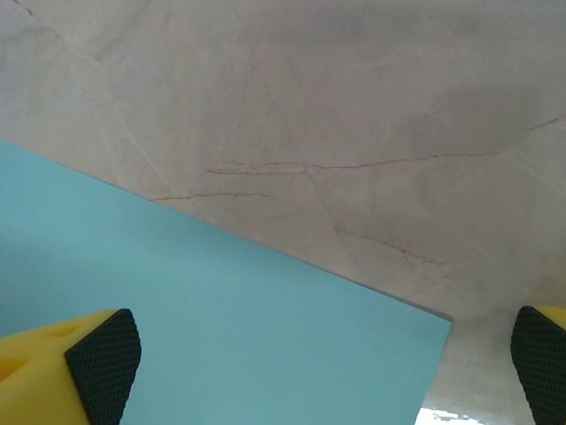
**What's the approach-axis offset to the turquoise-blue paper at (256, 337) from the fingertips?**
About 16 mm.

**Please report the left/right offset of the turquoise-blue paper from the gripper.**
19 mm left.

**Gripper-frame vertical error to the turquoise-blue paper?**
20 mm down.

